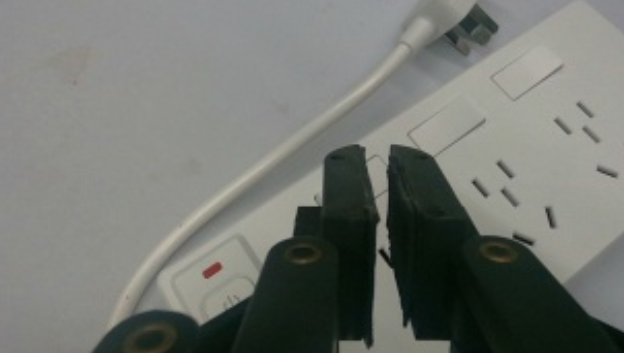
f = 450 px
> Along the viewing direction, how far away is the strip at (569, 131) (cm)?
The camera is 16.9 cm from the strip at (569, 131).
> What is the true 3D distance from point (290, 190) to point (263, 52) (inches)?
The distance is about 3.4 in.
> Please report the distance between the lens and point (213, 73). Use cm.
That's 21.8 cm.
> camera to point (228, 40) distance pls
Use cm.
I'd say 22.4 cm.
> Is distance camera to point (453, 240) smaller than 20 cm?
yes
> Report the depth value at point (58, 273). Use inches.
Estimated at 7.4 in.
